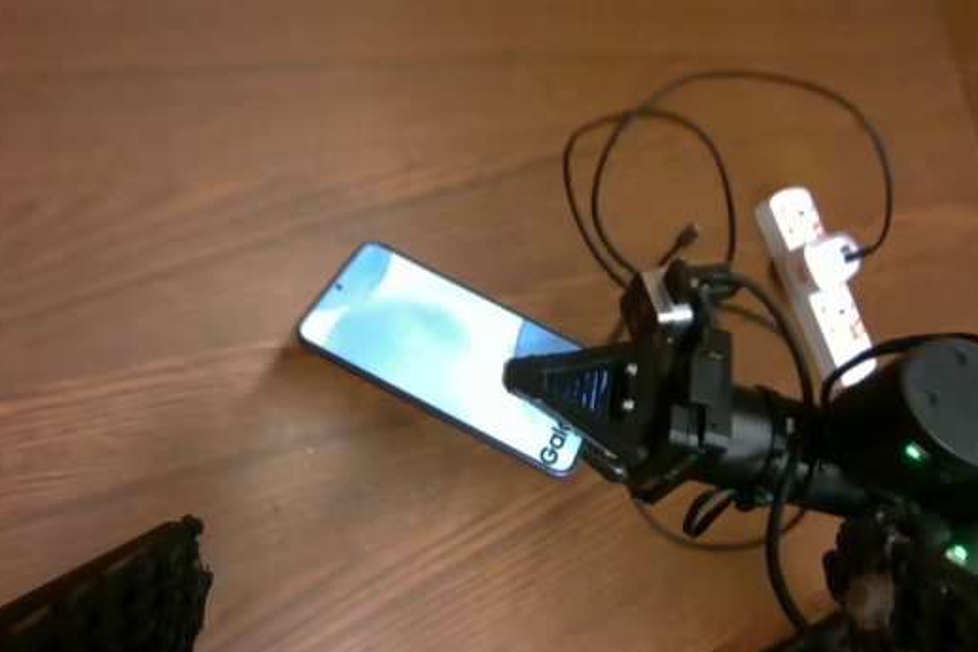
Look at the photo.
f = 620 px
What's the along-axis gap between the gripper tips and the phone at column 411, row 329?
[A] 148mm
[B] 224mm
[C] 98mm
Answer: B
Please say whether the phone at column 411, row 329 lies to the right of the robot's hand.
[A] Yes
[B] No
Answer: B
